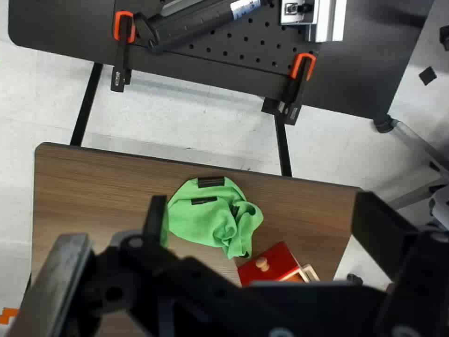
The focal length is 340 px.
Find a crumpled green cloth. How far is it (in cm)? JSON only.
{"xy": [209, 215], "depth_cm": 65.2}
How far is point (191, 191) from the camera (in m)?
0.639
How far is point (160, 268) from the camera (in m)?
0.095
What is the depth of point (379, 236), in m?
0.140
